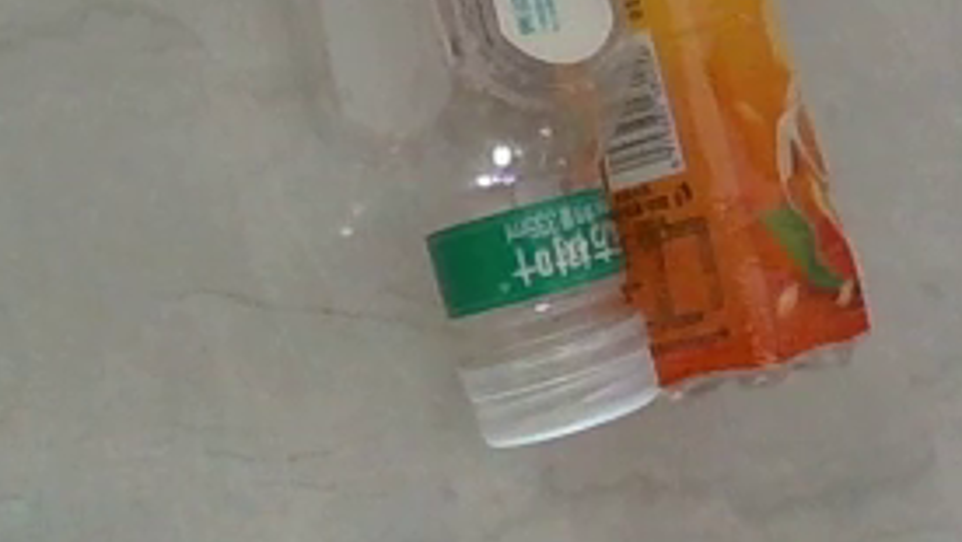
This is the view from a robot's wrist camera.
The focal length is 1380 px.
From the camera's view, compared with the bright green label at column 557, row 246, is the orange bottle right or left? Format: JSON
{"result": "right"}
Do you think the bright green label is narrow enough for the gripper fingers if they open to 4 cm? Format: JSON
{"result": true}
